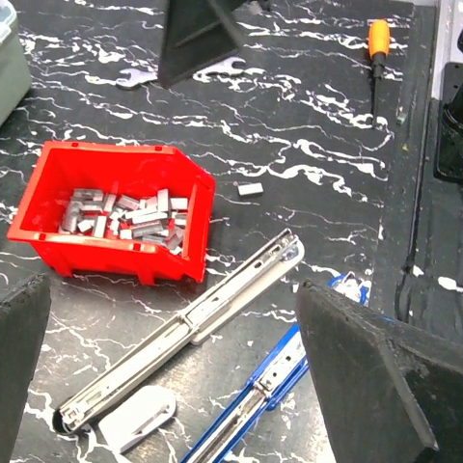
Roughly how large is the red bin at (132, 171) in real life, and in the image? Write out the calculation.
True span: about 18.7 cm
Edge pixels: (20, 201), (209, 220)
Apparent span = sqrt((209 - 20)^2 + (220 - 201)^2) = 190 px
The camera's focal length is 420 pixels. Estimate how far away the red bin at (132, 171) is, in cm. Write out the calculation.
Distance = focal length * true span / apparent span = 420 * 18.7 / 190 = 41.3 cm
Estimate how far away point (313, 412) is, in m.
0.357
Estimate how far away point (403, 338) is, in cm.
8.9
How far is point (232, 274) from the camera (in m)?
0.405
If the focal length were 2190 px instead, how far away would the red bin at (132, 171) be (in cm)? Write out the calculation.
Distance = focal length * true span / apparent span = 2190 * 18.7 / 190 = 215.5 cm
